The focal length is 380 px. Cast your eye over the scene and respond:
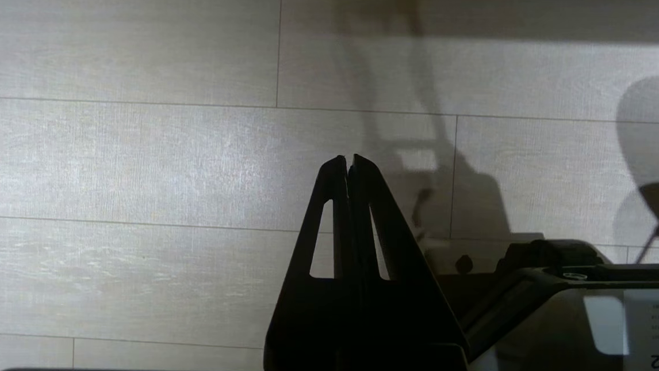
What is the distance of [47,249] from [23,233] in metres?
0.047

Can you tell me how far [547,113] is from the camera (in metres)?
0.594

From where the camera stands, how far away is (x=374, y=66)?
591 mm

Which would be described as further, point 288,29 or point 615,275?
point 288,29

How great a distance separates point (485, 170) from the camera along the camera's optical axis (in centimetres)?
60.0

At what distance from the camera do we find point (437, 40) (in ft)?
1.934

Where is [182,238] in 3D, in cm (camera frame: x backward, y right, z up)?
(-60.1, -24.1, -8.6)

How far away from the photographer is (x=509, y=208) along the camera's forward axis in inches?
23.72

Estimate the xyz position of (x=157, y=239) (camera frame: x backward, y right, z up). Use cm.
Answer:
(-60.1, -28.2, -8.9)

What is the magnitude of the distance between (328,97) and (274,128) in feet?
0.326

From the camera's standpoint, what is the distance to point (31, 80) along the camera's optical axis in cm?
58.8

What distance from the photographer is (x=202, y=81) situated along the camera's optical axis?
23.23 inches

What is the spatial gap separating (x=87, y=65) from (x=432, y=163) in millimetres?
577

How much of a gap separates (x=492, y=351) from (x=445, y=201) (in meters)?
0.269

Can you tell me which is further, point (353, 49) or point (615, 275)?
point (353, 49)

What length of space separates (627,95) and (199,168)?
677 mm

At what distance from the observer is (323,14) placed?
586 mm

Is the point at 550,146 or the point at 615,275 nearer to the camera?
the point at 615,275

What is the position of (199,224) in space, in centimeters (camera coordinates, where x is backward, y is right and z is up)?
(-60.0, -21.1, -6.3)

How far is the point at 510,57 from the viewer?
1.938ft

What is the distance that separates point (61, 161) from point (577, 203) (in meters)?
0.832
